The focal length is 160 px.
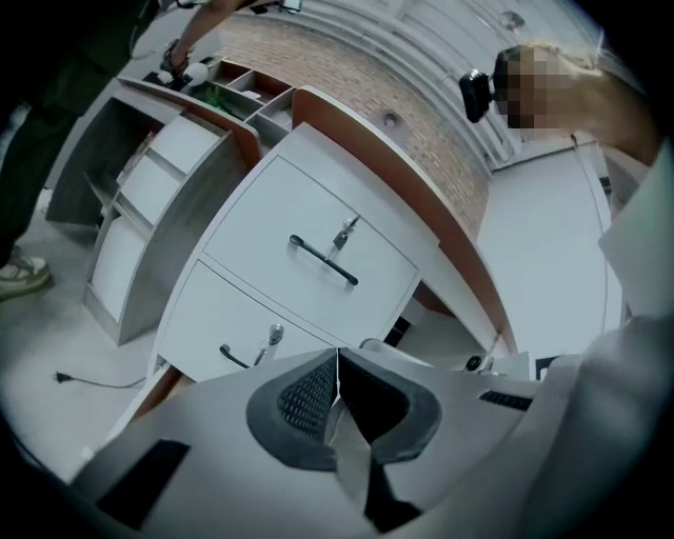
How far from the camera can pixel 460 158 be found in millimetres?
1058

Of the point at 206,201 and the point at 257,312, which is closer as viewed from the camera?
the point at 257,312

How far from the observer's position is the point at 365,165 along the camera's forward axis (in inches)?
9.04

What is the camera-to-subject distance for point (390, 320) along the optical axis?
0.26 metres

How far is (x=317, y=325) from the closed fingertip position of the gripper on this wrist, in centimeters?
12.7

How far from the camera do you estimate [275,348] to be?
215mm

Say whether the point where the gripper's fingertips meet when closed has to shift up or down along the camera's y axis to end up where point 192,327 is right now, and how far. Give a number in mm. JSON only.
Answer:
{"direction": "down", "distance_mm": 30}

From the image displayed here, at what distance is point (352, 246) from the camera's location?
23.4 centimetres

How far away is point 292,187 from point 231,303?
18.3cm

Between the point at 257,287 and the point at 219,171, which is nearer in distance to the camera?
the point at 257,287

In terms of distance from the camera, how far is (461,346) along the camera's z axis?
508 millimetres

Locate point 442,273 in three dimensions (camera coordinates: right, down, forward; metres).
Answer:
(0.230, 0.004, 0.304)

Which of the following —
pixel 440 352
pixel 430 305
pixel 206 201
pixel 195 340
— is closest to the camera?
pixel 195 340

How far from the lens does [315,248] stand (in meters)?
0.22

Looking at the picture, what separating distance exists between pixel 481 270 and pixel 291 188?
0.38 metres

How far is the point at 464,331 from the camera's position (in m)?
0.54

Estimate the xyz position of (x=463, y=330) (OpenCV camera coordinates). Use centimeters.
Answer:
(54.1, 24.9, 54.3)

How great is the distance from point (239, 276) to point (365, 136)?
25.8 cm

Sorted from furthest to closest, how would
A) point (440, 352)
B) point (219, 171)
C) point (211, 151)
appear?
point (440, 352), point (219, 171), point (211, 151)

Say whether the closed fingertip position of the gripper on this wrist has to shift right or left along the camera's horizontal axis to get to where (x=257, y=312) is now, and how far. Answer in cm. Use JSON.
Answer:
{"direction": "left", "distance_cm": 11.6}

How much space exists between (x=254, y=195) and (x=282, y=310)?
6.49 inches

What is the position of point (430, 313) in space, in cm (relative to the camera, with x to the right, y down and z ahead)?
(49.2, 21.9, 74.2)

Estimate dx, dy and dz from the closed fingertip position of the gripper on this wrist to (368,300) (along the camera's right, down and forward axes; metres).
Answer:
(0.044, -0.007, 0.137)

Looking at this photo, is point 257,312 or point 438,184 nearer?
point 257,312

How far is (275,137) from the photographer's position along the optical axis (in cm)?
62.9

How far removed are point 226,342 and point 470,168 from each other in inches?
80.01

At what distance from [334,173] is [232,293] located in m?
0.23
